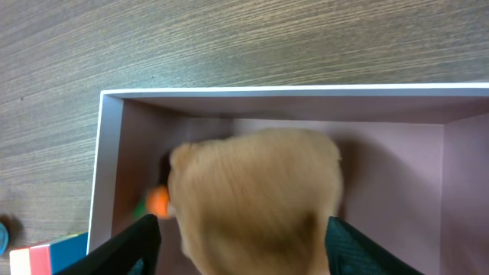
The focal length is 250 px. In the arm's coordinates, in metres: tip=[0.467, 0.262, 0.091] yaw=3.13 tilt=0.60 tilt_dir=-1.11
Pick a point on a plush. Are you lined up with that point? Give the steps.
Plush: at (255, 184)
Where the gripper would land if lowered vertically: (256, 215)
Error right in the image ≈ 0.000 m
Error up in the image ≈ 0.014 m
Image right, in the arm's axes = (cos(yaw), sin(yaw)) = (cos(3.13), sin(3.13)) = (-1.000, 0.012)
Image up, in the arm's axes = (-sin(yaw), cos(yaw)) = (-0.012, -1.000)
Move = error right · image right + error up · image up = 0.000 · (-1.000, 0.012) + 0.014 · (-0.012, -1.000) = (0.000, -0.014) m
Goal = tip + move = (0.467, 0.262) + (0.000, -0.014) = (0.467, 0.248) m
Distance to move = √(0.000² + (-0.014)²) = 0.014 m
Lined up (within 0.02 m)? 0.014 < 0.02, so yes
